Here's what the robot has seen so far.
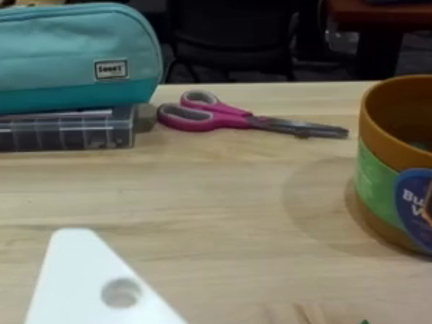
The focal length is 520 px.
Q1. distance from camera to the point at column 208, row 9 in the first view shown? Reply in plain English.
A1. Roughly 192.8 centimeters.

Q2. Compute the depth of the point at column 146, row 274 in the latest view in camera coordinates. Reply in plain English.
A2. Depth: 39.6 centimeters.

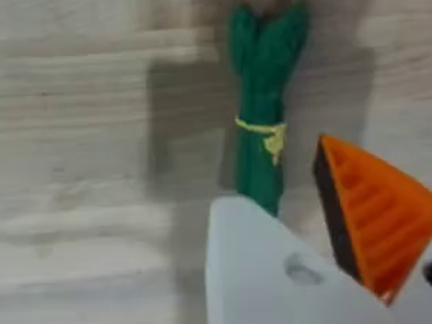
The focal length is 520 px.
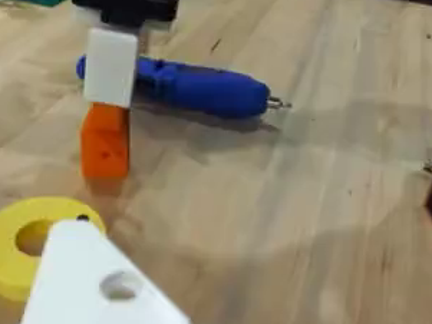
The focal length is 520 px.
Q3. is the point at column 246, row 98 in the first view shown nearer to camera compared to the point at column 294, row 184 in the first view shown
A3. no

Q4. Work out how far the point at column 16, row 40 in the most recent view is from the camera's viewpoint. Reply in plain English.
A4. The depth is 65.1 centimeters.

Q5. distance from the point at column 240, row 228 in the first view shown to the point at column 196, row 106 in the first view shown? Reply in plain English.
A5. I get 21.5 centimeters.

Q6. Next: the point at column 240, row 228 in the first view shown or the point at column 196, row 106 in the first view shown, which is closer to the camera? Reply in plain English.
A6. Going with the point at column 240, row 228 in the first view shown.

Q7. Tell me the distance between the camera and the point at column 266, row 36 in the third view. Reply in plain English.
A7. It's 72.8 centimeters away.

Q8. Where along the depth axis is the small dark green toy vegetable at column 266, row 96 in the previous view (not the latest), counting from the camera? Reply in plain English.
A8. Close to 22.2 centimeters.

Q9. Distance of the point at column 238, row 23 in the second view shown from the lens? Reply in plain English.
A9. 21.6 centimeters.

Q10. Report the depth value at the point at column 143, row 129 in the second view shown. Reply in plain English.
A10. I'd say 24.4 centimeters.

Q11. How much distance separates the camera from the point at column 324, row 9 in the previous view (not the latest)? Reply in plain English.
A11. I'd estimate 23.3 centimeters.

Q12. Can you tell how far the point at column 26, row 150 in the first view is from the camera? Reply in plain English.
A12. The point at column 26, row 150 in the first view sits about 54.5 centimeters away.

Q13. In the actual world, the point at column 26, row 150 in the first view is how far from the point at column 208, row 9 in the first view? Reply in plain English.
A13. Approximately 150.0 centimeters.

